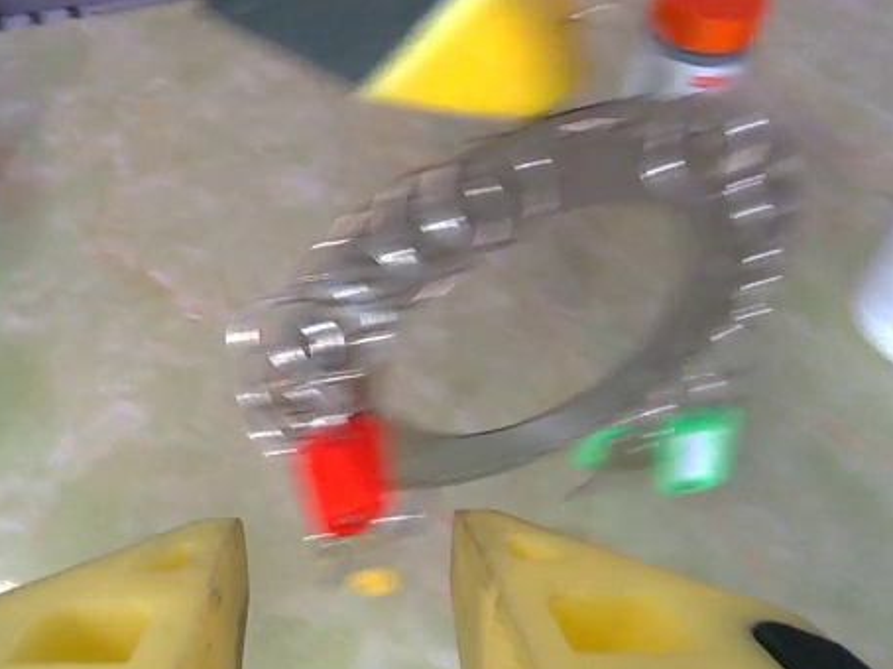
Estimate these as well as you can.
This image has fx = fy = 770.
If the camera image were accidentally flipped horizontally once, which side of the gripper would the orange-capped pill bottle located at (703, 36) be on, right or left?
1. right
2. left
2.
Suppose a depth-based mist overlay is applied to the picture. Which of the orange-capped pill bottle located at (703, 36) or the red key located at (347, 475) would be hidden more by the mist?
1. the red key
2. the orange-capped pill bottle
2.
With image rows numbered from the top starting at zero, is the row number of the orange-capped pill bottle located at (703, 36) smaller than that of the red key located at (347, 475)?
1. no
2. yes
2.
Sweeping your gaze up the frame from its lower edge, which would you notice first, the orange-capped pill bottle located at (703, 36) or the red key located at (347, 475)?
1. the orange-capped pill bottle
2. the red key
2.
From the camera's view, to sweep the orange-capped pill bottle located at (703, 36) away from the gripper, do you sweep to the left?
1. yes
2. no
2.
